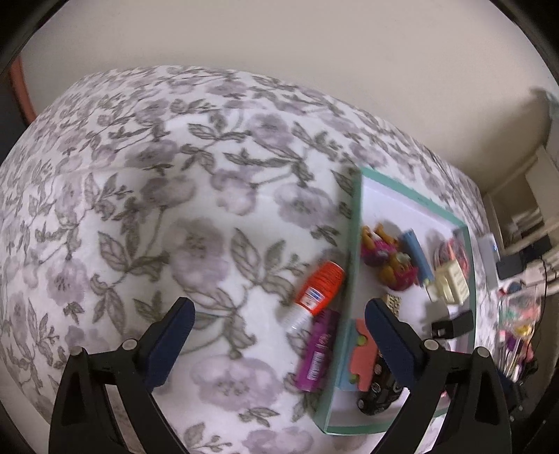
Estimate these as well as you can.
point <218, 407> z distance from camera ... 0.143 m
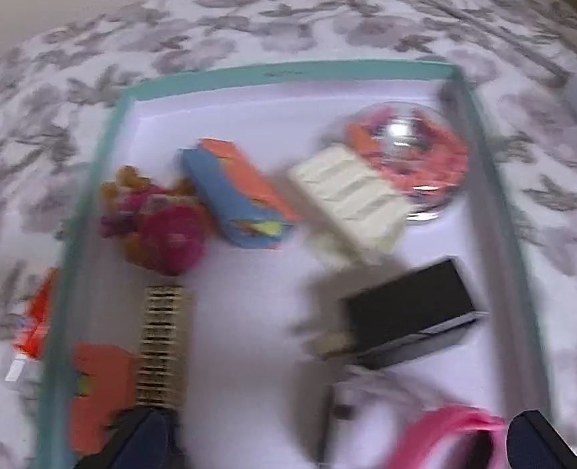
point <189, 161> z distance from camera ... 0.212 m
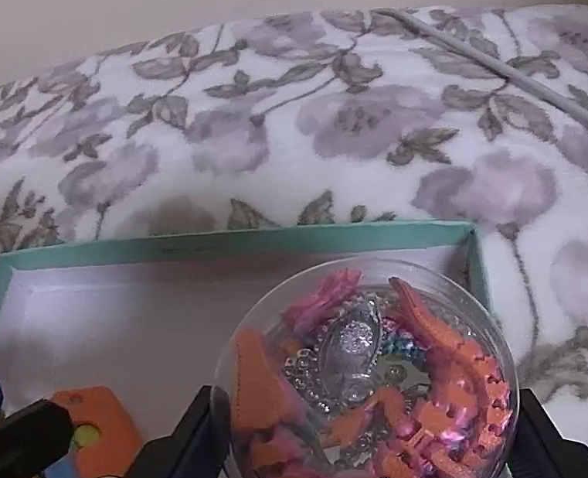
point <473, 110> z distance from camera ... 0.242 m
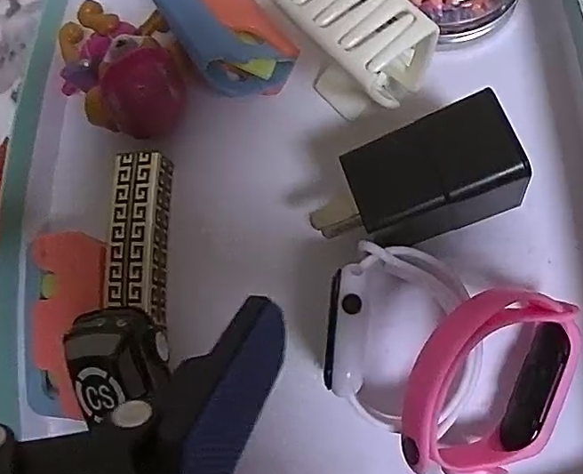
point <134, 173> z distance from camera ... 0.206 m
